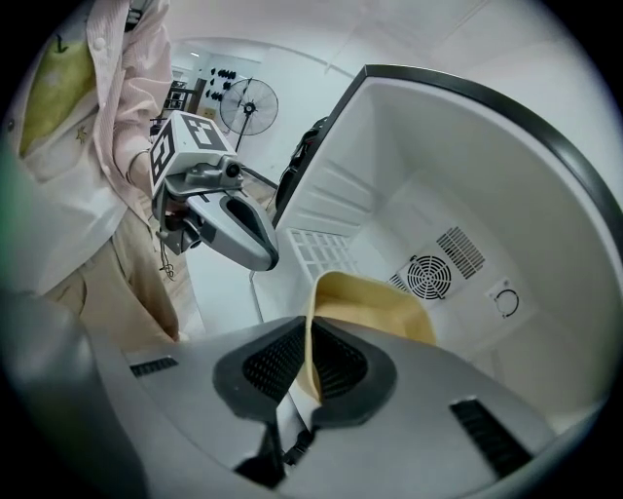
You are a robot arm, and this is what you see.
<question>How much is the distance from the surface at (346, 211) to the surface at (375, 220)?</question>
<answer>About 0.094 m</answer>
<question>How much is the distance from the surface at (219, 300) to the surface at (241, 126)?</question>
<answer>About 2.566 m</answer>
<question>How much is the distance from the surface at (447, 245) to the surface at (437, 210)?</question>
<answer>About 0.067 m</answer>
<question>Which one is more distant from the lens: the surface at (346, 211) or the surface at (375, 220)?</question>
<answer>The surface at (375, 220)</answer>
